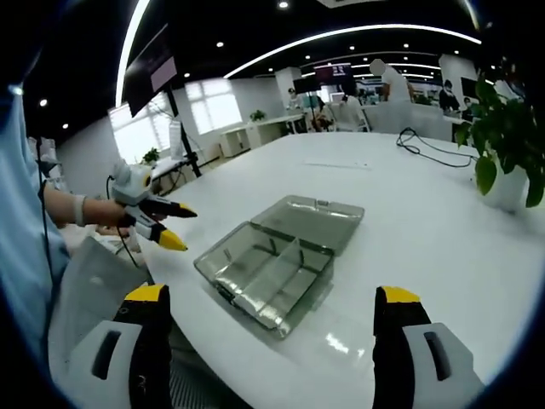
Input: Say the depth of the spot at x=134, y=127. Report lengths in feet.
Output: 10.2
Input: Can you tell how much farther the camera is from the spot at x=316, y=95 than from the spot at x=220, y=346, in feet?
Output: 9.5
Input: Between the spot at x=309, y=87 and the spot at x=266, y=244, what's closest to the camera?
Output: spot at x=266, y=244
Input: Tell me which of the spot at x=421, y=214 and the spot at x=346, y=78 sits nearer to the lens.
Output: spot at x=421, y=214
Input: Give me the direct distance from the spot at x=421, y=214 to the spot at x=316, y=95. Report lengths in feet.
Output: 12.1
